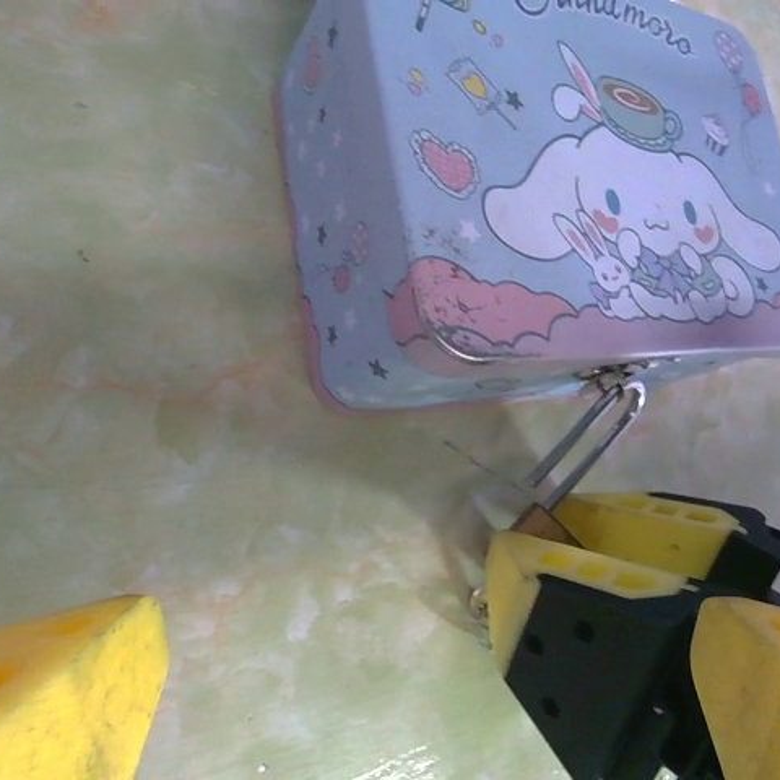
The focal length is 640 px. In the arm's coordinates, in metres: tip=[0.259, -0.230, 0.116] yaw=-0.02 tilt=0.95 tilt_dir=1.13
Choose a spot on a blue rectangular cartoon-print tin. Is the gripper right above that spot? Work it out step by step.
Blue rectangular cartoon-print tin: pixel (541, 195)
Spot straight below the gripper: (246, 593)
Gap right in the image ≈ 0.047 m
Gap up in the image ≈ 0.101 m
Image right, in the arm's axes = (cos(yaw), sin(yaw)) = (cos(-0.02), sin(-0.02)) = (1.000, -0.020)
Image up, in the arm's axes = (-sin(yaw), cos(yaw)) = (0.020, 1.000)
Move = gap right · image right + gap up · image up = 0.047 · (1.000, -0.020) + 0.101 · (0.020, 1.000) = (0.049, 0.100) m
Goal = tip + move = (0.259, -0.230) + (0.049, 0.100) = (0.308, -0.130) m
Length of the move = √(0.049² + 0.100²) = 0.111 m
Lined up (within 0.02 m)? 0.111 ≥ 0.02, so no
